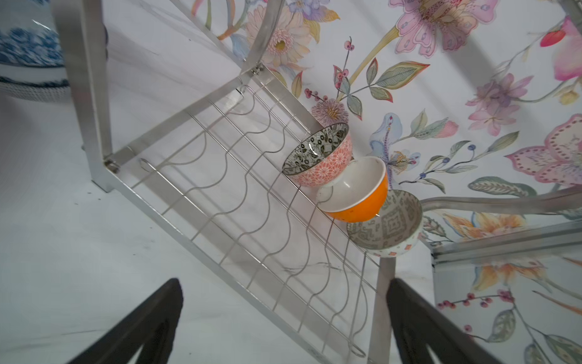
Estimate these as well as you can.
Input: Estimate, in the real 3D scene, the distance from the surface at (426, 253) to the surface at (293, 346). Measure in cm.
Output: Approx. 43.6 centimetres
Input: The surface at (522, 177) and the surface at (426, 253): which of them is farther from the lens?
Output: The surface at (426, 253)
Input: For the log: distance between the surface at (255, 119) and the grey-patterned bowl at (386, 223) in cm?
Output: Approx. 29.5 centimetres
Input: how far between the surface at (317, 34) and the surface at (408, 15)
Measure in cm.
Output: Approx. 15.2 centimetres
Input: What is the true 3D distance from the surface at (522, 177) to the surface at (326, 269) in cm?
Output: Approx. 42.6 centimetres
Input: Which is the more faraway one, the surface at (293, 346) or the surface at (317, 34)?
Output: The surface at (317, 34)
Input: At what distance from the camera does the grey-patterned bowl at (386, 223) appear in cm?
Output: Approx. 38.4 centimetres
